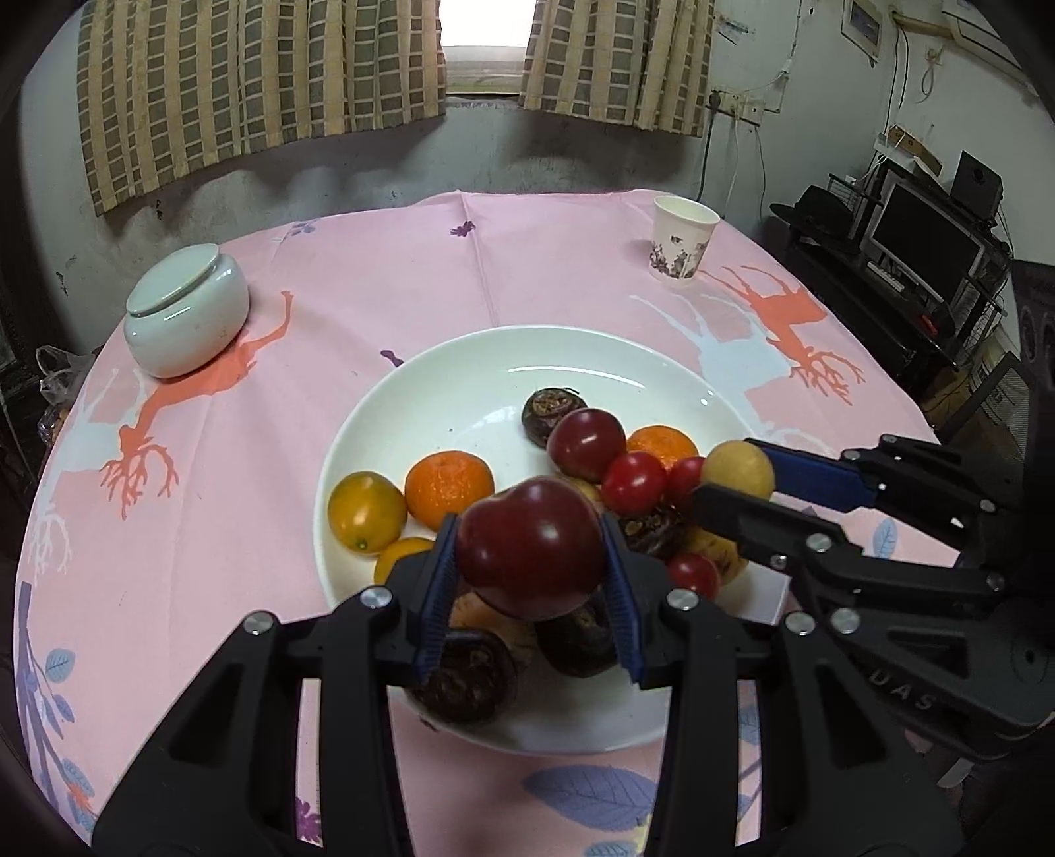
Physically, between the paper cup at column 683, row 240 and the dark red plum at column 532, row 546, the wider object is the paper cup.
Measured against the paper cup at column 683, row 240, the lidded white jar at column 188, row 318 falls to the left in the image.
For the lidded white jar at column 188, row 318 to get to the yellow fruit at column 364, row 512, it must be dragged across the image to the right.
